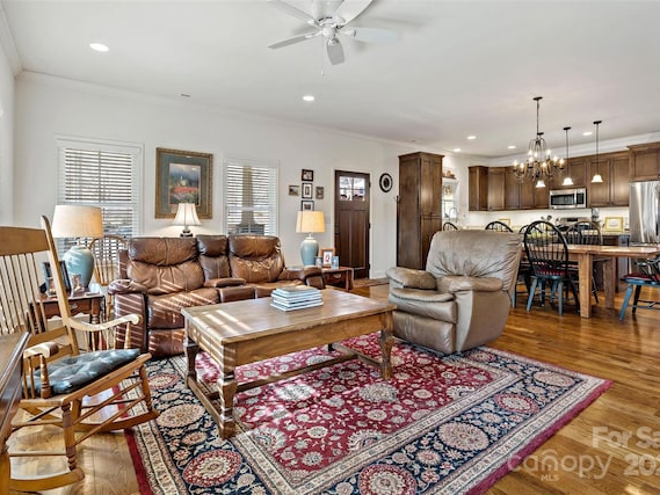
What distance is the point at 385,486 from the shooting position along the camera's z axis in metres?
1.50

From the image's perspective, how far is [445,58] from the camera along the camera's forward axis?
11.7ft

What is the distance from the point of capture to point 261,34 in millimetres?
3213

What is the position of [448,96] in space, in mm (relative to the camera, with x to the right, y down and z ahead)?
(1532, -1950, 4666)

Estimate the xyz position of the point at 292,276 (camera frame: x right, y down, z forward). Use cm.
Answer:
(-42, 33, 419)

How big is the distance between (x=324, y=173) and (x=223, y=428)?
5.07 metres

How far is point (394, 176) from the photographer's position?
742 centimetres

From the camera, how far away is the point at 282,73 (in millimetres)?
4022

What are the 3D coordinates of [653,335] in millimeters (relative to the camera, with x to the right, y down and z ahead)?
(3125, 851, 3423)

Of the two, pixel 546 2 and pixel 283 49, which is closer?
pixel 546 2

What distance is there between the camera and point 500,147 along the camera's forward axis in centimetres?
782

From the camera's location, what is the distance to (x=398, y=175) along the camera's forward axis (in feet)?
24.5

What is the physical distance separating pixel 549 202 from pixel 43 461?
8.96 m

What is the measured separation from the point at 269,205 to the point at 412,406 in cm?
428

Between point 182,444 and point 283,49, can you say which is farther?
point 283,49

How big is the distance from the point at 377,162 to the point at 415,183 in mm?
862

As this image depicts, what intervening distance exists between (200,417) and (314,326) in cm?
81

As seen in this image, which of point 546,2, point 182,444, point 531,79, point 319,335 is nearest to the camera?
point 182,444

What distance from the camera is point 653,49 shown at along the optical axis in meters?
3.31

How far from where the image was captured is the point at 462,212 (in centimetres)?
890

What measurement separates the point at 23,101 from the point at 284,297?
3.93 m

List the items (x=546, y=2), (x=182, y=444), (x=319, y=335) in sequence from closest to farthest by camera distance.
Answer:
1. (x=182, y=444)
2. (x=319, y=335)
3. (x=546, y=2)

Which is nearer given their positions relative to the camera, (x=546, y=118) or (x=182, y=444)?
(x=182, y=444)
